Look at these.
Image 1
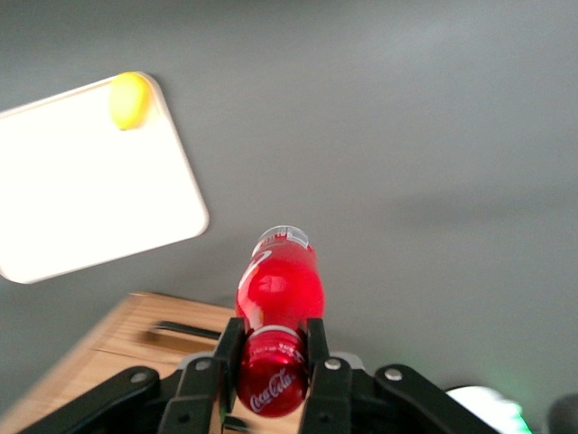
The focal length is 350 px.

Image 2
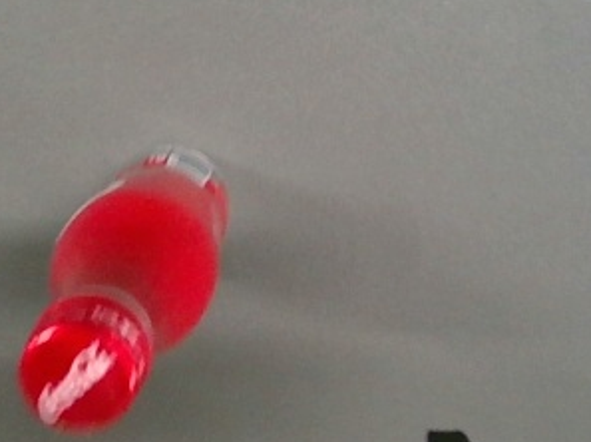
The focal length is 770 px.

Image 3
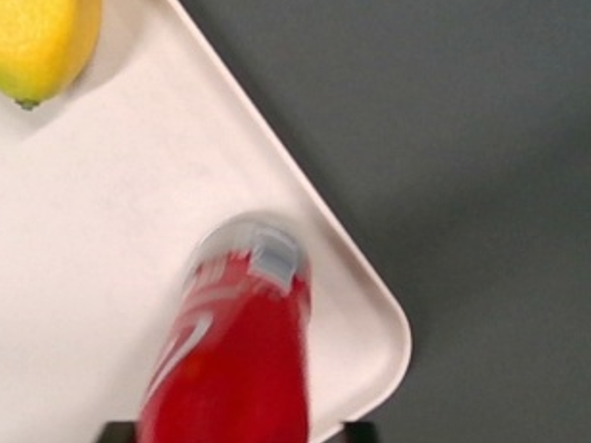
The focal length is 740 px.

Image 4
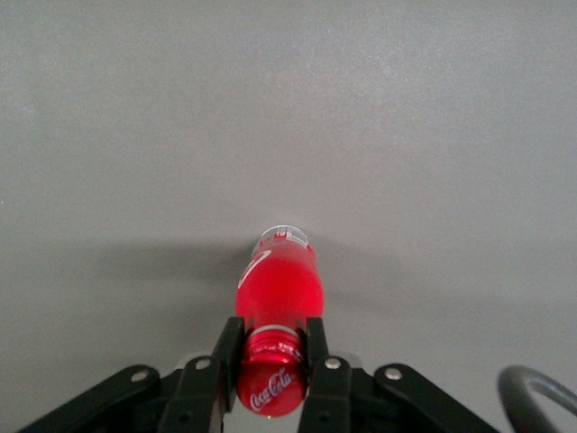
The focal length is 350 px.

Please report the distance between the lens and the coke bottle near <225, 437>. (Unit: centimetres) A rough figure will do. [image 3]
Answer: 15
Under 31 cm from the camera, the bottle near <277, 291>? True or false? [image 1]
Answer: True
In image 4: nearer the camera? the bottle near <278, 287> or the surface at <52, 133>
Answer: bottle near <278, 287>
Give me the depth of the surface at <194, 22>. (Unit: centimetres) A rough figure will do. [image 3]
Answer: 29
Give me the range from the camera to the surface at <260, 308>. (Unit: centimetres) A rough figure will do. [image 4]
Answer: 15
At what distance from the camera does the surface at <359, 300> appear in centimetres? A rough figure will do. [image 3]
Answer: 32
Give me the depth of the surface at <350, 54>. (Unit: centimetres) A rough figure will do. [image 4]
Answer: 27
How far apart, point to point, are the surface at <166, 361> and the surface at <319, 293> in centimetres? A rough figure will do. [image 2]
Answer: 7
